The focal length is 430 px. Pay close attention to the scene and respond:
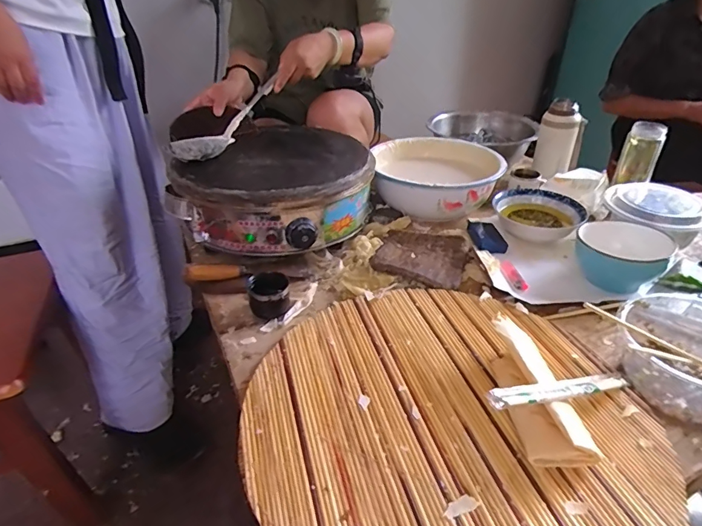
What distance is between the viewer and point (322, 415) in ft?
1.619

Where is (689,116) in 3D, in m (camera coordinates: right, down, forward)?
(1.085, -0.468, 1.388)

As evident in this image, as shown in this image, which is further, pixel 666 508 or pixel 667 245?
pixel 667 245

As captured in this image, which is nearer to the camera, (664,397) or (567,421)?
(567,421)

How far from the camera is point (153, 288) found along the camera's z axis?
98.8cm

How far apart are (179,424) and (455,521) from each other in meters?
0.908

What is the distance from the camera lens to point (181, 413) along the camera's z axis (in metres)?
1.129

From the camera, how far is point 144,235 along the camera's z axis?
0.960 metres

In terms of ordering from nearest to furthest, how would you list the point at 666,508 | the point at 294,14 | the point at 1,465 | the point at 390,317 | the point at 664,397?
1. the point at 666,508
2. the point at 664,397
3. the point at 390,317
4. the point at 1,465
5. the point at 294,14

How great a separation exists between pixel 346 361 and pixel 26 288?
71.9cm

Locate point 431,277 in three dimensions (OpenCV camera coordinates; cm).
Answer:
(13.2, 2.4, 71.5)

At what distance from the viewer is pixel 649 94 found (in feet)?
4.735

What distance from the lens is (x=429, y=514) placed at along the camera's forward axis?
396mm

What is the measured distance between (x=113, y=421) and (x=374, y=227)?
0.723 m

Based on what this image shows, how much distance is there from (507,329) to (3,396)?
2.381ft

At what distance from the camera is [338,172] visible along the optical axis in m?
0.771

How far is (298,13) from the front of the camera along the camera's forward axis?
114.1 centimetres

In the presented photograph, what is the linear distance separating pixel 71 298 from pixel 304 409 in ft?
2.041

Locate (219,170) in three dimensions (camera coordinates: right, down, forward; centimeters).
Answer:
(-22.8, -16.0, 75.2)

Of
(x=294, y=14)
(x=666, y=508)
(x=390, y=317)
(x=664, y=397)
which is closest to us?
(x=666, y=508)

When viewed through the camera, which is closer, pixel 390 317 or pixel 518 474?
pixel 518 474

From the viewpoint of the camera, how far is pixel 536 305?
669 millimetres

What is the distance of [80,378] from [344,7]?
1.228 metres
